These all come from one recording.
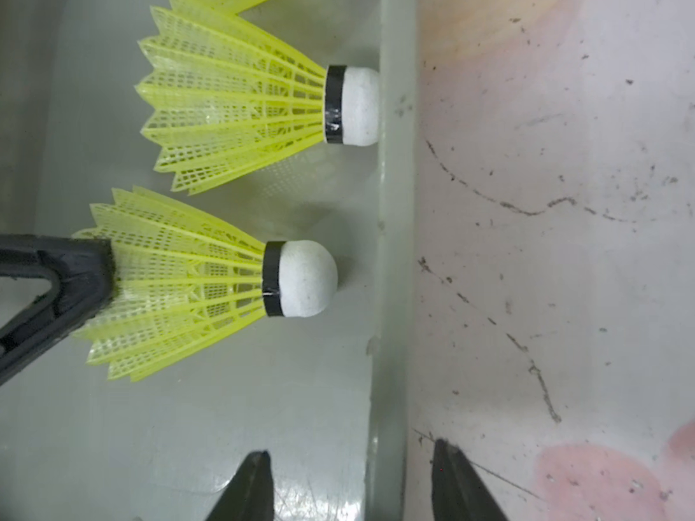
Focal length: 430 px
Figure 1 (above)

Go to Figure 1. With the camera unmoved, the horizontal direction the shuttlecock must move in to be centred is right.
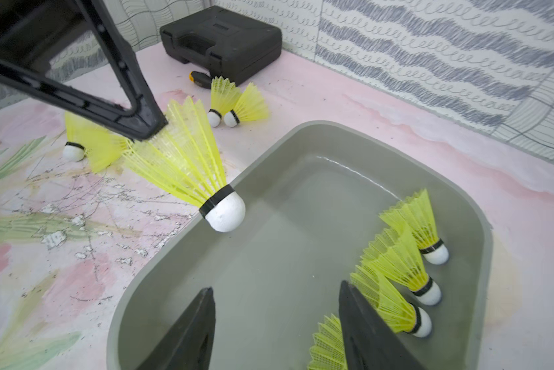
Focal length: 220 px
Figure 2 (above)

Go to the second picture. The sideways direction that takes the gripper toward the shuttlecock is right.
